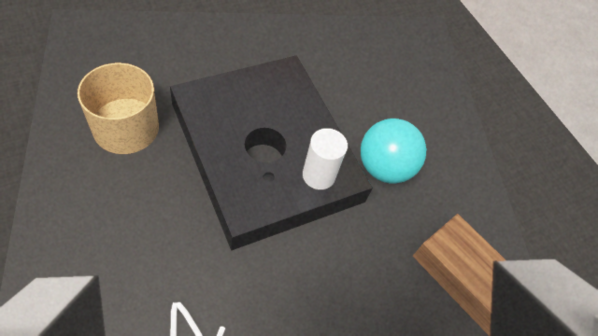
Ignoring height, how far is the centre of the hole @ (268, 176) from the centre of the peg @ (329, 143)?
44 mm
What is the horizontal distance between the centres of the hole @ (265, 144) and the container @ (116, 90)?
131 mm
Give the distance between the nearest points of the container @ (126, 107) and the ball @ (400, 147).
185 mm
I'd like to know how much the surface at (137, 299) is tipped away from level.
0°
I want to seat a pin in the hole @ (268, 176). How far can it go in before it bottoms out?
4 mm
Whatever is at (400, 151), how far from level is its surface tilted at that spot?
35°
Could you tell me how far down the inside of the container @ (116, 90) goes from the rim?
46 mm
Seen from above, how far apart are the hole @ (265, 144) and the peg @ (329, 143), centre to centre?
54 mm
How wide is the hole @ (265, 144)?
37 mm
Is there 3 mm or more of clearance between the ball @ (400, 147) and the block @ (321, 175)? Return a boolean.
True
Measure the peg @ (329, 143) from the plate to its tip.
48 mm
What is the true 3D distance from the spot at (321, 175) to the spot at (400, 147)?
74 mm
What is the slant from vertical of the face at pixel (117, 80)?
1°
